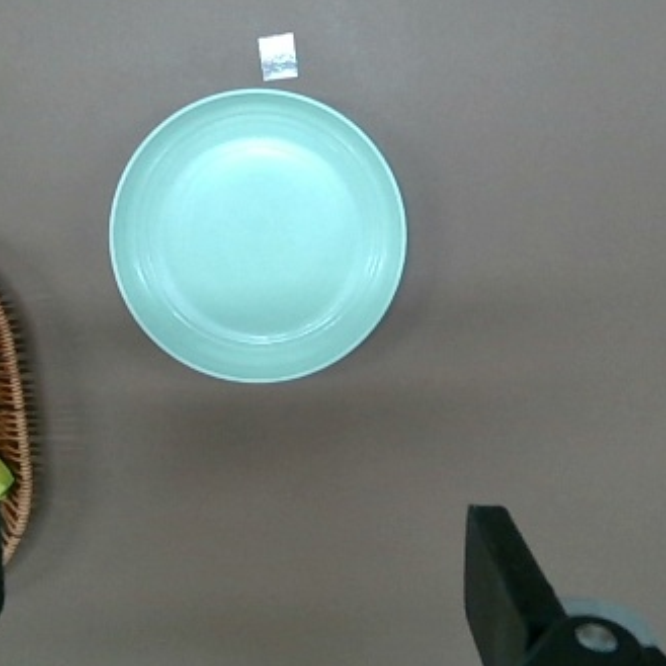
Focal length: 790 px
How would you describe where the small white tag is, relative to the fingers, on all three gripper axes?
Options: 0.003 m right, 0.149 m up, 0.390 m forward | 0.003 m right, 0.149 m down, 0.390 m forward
0.003 m right, 0.149 m up, 0.390 m forward
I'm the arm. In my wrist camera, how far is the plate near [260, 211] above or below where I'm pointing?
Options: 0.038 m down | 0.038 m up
0.038 m up
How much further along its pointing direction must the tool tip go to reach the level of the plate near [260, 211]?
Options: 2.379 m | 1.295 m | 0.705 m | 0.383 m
0.383 m
